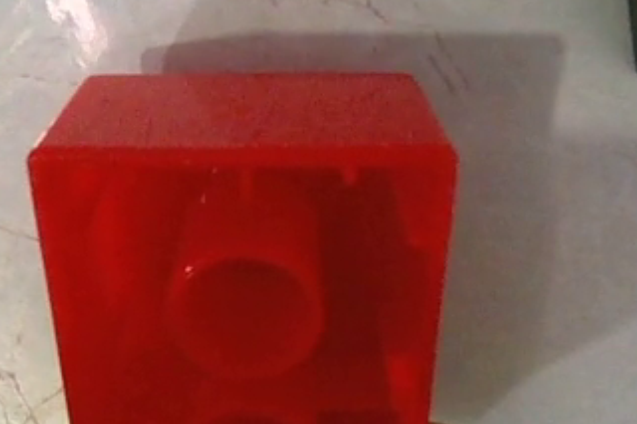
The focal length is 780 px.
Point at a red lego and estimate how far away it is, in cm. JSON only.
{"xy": [245, 227], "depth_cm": 6.1}
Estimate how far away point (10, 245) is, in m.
0.090
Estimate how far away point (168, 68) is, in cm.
8.0
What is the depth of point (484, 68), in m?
0.077
